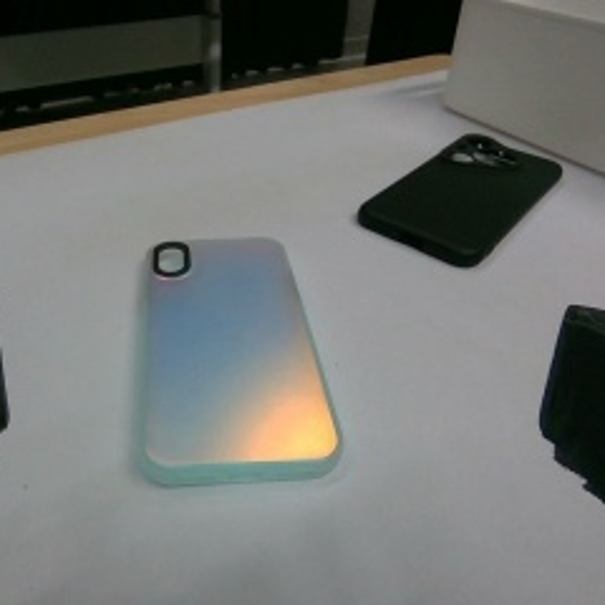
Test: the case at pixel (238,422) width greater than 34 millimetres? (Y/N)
Y.
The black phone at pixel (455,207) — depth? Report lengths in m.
Approximately 0.33 metres.
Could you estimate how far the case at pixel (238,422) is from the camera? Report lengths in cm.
20 centimetres, roughly.
